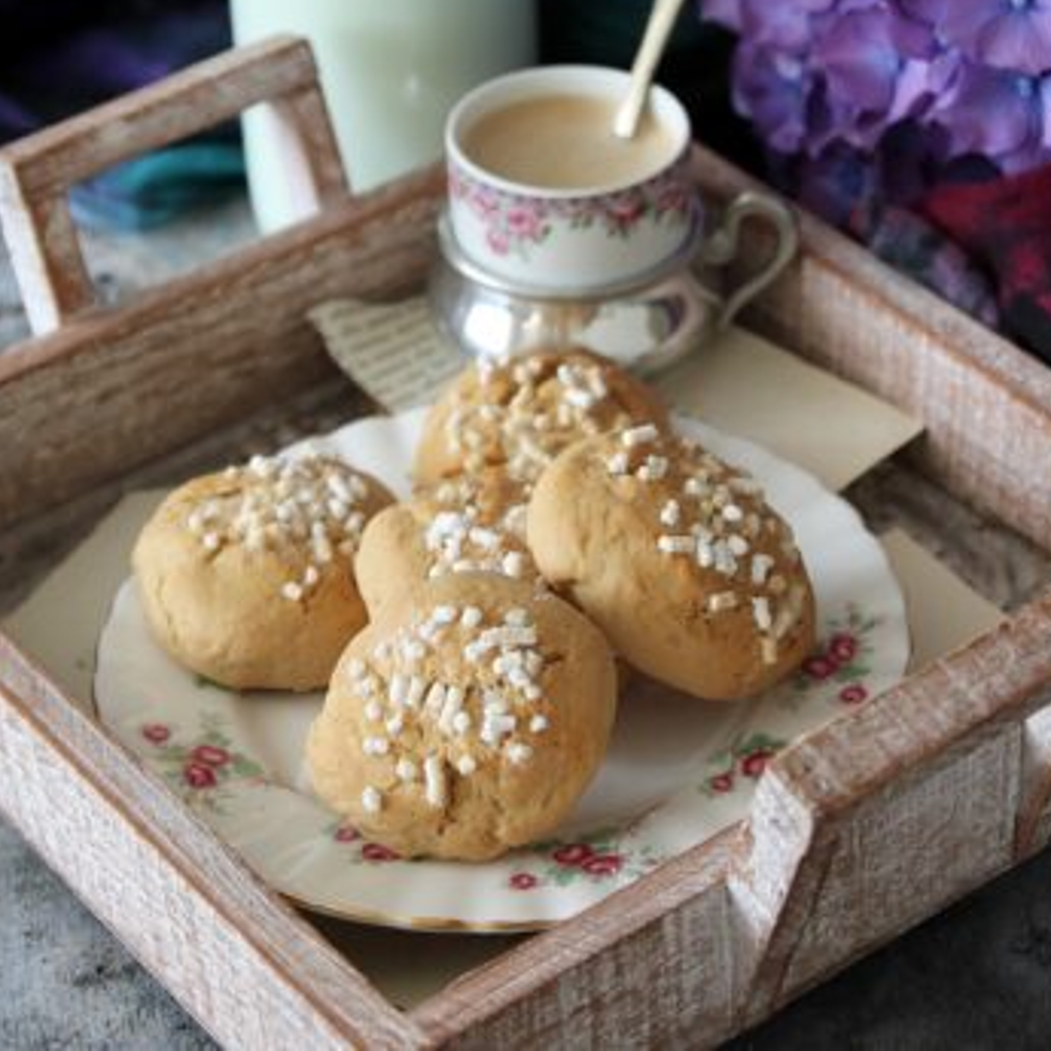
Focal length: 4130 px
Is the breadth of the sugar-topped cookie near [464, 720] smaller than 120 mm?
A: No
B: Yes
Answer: B
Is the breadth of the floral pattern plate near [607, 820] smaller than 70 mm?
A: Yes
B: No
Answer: B
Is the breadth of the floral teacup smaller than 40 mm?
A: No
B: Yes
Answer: A
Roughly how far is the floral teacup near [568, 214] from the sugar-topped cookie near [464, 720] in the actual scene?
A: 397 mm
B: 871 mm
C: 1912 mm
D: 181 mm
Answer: D
